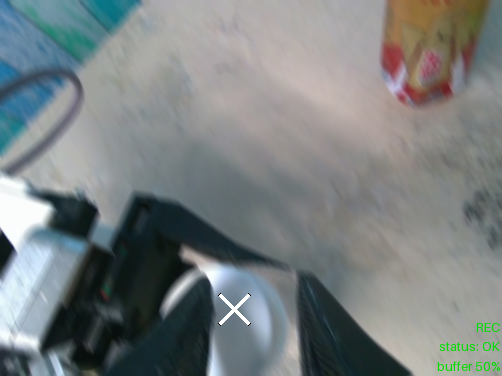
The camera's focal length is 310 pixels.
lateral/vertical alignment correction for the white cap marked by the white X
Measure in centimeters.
left: 0.7 cm / down: 1.4 cm
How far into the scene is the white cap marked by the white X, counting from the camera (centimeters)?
roughly 10.6 cm
